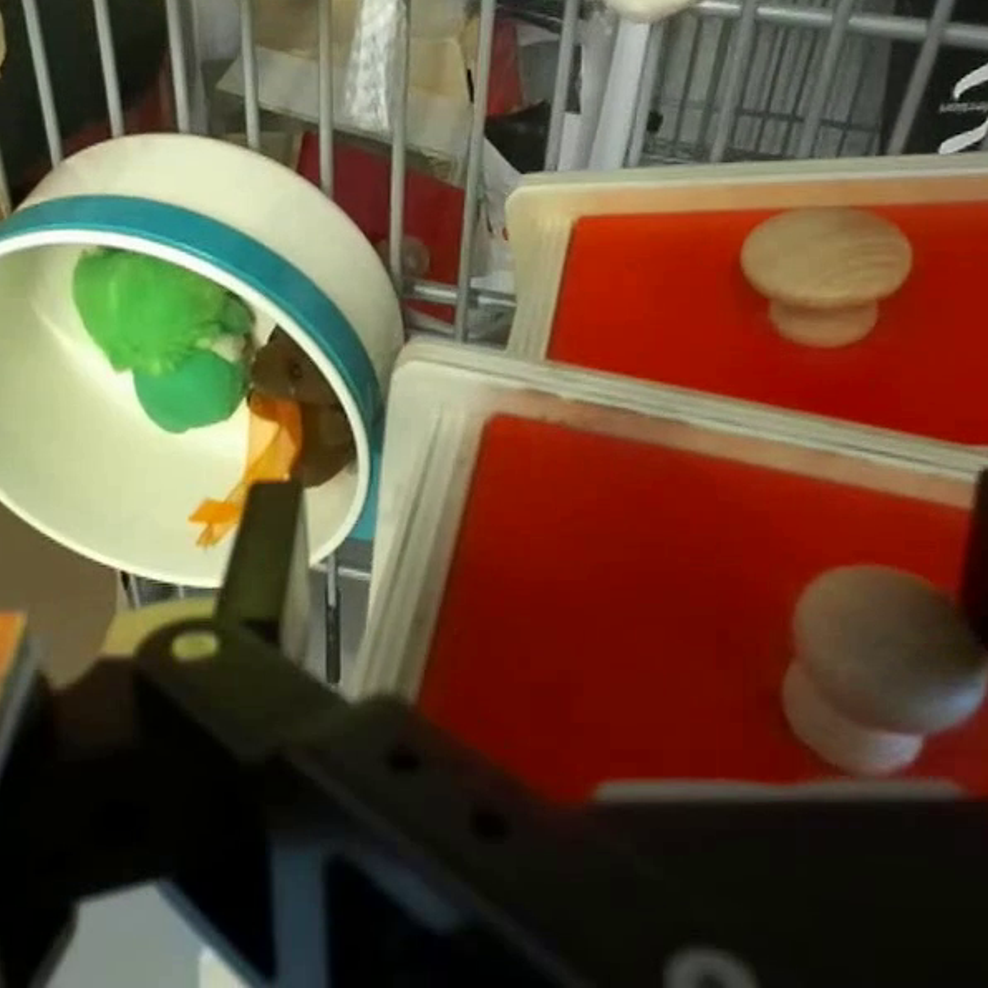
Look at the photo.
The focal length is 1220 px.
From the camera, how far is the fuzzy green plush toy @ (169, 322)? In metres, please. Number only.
0.337
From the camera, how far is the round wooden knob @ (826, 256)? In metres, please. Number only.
0.254
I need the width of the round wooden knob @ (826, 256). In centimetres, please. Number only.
3.2
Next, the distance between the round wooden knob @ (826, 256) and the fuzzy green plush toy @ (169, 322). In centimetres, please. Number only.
17.6
